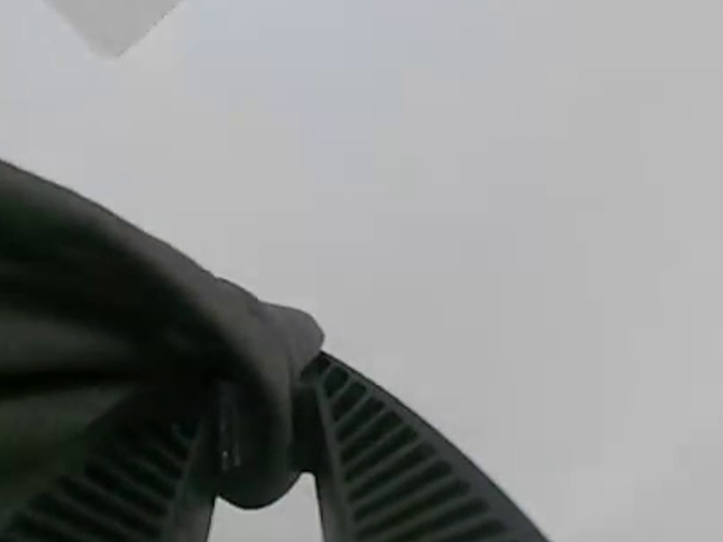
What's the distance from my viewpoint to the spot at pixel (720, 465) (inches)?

15.6 inches

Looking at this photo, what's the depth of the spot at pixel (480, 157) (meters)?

0.352 meters

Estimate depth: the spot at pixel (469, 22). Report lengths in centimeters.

33.8 centimeters

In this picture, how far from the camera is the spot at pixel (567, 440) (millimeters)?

390 millimeters

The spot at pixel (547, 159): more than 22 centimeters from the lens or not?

yep

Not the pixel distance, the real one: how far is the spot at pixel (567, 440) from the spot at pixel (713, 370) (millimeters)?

73 millimeters

